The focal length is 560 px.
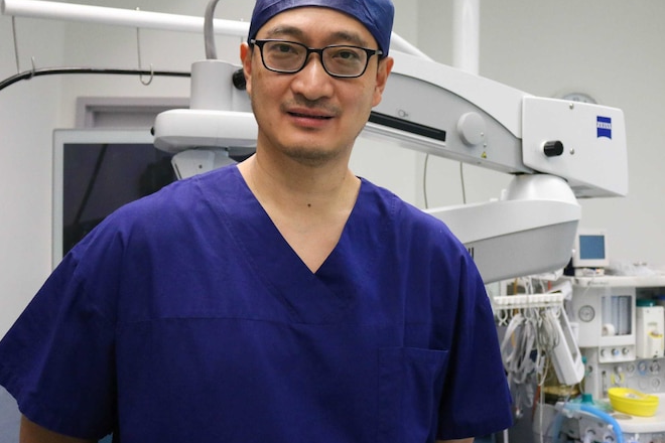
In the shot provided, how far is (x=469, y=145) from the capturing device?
1203mm

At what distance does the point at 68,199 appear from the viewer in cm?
170

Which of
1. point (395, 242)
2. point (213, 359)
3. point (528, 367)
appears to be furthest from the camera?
point (528, 367)

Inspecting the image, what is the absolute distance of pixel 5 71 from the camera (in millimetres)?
2096

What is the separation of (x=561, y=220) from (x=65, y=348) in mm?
1027

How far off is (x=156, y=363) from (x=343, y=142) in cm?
39

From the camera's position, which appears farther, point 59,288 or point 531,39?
point 531,39

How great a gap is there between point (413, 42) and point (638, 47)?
148 cm

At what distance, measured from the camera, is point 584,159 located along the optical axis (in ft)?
4.43

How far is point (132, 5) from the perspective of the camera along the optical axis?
267cm

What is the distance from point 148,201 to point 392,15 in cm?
49

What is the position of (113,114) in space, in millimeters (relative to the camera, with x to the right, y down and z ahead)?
(-1059, -521, 2758)

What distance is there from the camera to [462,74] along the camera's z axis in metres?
1.20

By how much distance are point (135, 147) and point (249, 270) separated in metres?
1.10

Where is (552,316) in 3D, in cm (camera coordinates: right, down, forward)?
(84, 36, 215)

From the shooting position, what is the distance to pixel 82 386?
2.53 ft

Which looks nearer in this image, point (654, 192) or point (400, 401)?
point (400, 401)

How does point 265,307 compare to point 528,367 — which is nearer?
point 265,307

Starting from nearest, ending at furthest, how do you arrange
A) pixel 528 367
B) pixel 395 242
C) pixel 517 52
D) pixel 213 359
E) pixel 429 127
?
pixel 213 359 → pixel 395 242 → pixel 429 127 → pixel 528 367 → pixel 517 52

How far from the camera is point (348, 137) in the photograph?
31.5 inches

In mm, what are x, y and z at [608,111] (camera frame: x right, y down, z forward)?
(692, -277, 1384)

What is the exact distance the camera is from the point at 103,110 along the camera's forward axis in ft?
8.87

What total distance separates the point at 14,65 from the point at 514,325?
2.15 meters
